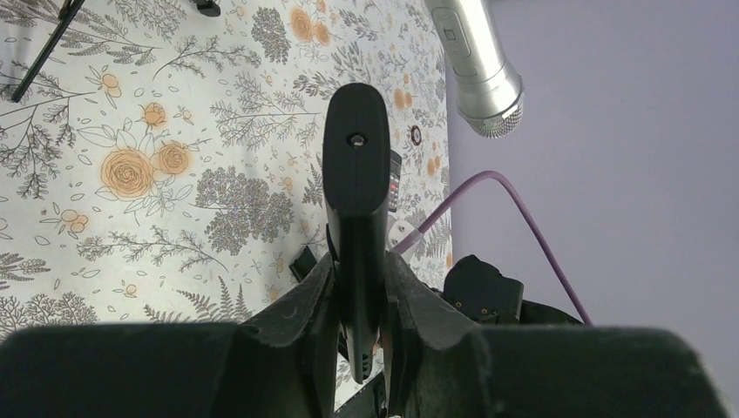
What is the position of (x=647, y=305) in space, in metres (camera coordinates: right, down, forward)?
(0.554, 0.185, 0.742)

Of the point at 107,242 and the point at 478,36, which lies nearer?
the point at 478,36

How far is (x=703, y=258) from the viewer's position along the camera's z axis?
690mm

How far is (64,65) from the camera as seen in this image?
263 millimetres

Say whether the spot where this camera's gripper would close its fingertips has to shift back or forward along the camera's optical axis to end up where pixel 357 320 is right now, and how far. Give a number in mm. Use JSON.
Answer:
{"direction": "back", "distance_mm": 36}

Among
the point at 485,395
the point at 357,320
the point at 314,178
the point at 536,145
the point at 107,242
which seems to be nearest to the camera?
the point at 485,395

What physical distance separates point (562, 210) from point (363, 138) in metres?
0.84

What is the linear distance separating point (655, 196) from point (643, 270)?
5.86 inches

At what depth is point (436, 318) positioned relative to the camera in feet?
0.26

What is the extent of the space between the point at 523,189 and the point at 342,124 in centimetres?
84.3

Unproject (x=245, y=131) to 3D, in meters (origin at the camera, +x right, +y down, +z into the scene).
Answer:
(-0.133, -0.087, 0.395)

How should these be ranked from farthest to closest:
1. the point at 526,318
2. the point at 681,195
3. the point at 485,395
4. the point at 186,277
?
the point at 681,195 > the point at 526,318 > the point at 186,277 > the point at 485,395

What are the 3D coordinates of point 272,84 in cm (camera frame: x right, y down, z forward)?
(-11.3, -14.7, 42.8)

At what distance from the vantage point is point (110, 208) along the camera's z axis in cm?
28.6

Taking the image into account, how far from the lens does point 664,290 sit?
72.6cm

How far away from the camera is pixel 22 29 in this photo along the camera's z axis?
9.60 inches

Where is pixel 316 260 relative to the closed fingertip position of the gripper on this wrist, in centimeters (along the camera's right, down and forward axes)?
(-7.0, 4.4, 34.4)

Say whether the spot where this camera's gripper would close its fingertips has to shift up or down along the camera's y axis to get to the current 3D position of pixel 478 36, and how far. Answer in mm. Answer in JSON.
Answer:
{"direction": "up", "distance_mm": 124}

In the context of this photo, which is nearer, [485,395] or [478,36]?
[485,395]

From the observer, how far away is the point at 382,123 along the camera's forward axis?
3.22 inches

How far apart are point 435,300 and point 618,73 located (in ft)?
2.80

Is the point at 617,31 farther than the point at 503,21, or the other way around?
the point at 503,21

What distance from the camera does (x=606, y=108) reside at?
751 millimetres

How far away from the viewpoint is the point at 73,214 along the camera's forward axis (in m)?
0.27

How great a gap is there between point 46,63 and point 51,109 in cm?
3.1

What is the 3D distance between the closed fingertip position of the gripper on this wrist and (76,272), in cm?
24.3

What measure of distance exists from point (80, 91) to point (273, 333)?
0.30m
